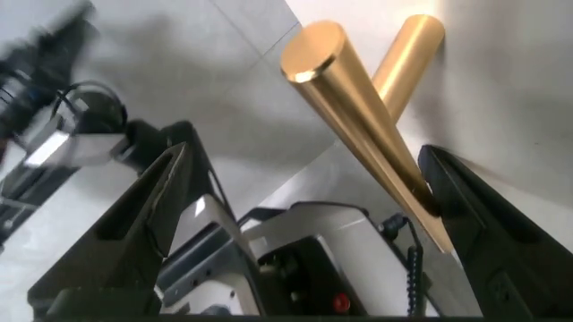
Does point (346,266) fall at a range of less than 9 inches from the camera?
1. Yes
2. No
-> 2. No
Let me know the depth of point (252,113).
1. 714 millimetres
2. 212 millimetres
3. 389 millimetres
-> 1. 714 millimetres
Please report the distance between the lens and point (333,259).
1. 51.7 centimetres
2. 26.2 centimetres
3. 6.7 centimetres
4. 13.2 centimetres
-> 1. 51.7 centimetres
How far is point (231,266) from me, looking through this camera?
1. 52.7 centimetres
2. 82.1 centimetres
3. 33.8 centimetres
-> 3. 33.8 centimetres
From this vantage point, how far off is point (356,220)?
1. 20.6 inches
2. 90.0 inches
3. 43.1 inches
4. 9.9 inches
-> 1. 20.6 inches
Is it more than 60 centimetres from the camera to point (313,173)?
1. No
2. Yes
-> 2. Yes
